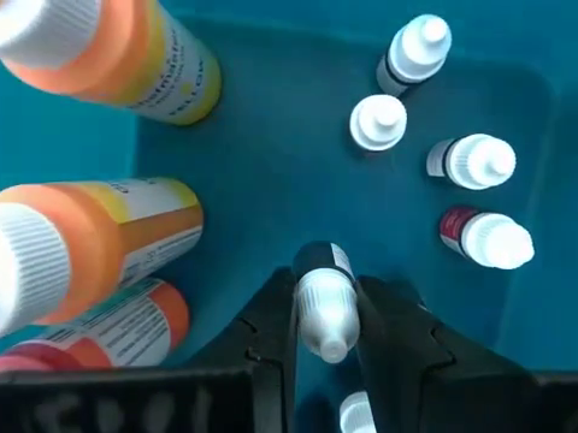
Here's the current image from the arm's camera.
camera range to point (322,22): 15.2 cm
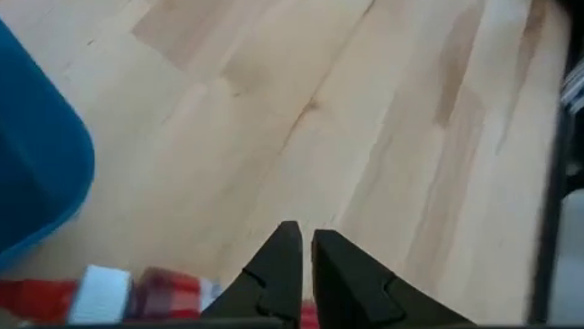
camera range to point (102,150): 15.9 cm
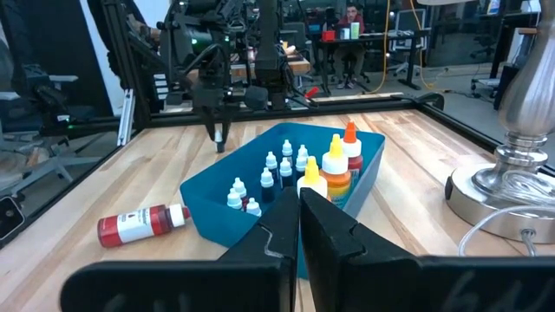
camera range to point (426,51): 391.1 cm
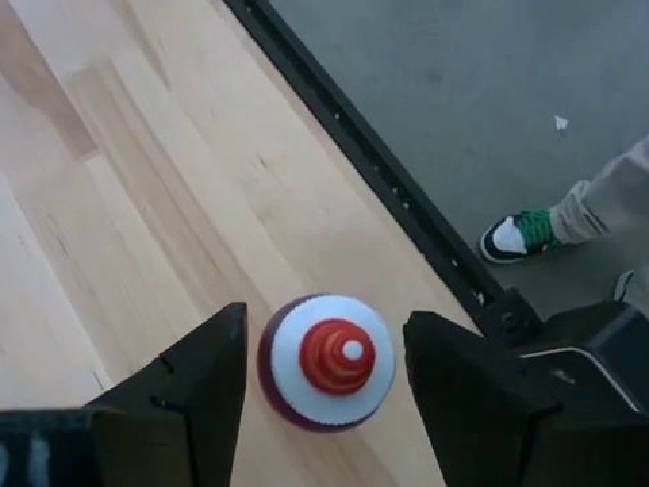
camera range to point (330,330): 9.0 cm
